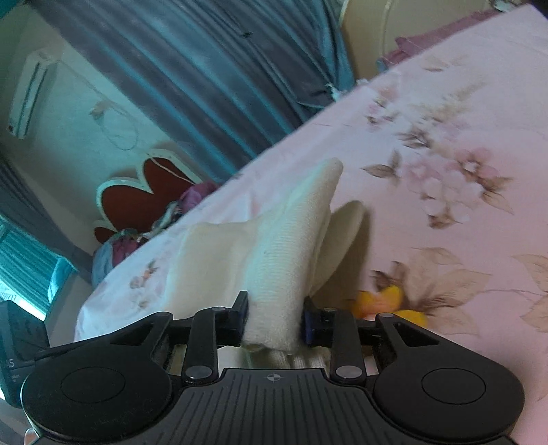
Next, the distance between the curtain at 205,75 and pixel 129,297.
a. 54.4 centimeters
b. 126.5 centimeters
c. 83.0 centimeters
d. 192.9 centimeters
b
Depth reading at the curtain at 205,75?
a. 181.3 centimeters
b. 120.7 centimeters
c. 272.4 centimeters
b
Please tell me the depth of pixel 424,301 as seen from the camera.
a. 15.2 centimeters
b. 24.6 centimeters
a
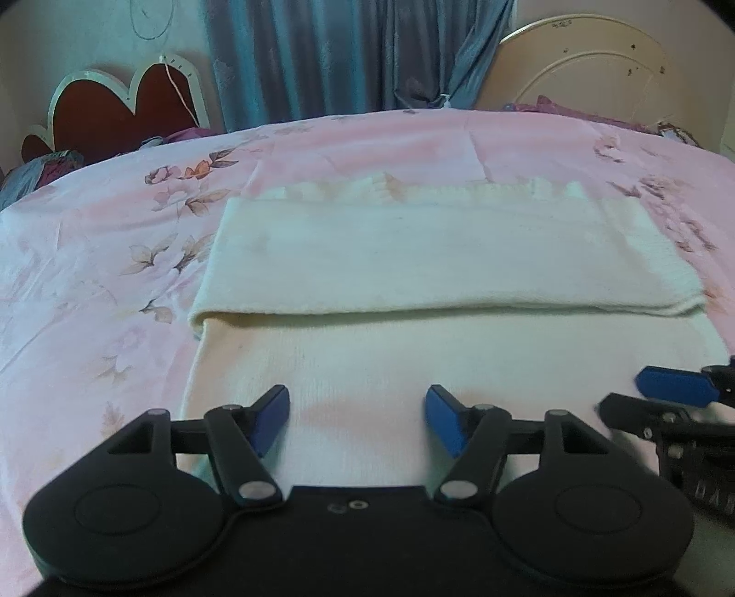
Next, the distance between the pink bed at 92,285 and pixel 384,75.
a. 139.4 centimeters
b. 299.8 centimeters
a
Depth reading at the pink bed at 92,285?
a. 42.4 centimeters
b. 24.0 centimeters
b
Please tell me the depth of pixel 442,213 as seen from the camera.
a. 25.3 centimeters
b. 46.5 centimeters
a
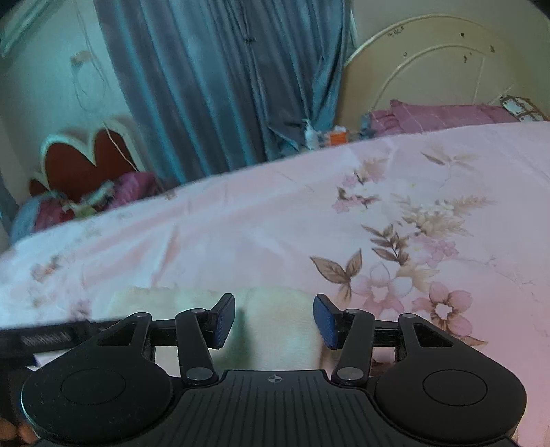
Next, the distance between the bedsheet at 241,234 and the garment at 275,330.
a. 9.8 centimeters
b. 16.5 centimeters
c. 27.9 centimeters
b
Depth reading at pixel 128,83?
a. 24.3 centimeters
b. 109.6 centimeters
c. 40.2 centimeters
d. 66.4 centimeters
b
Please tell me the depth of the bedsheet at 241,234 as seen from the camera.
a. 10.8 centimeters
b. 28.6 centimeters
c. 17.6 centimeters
b
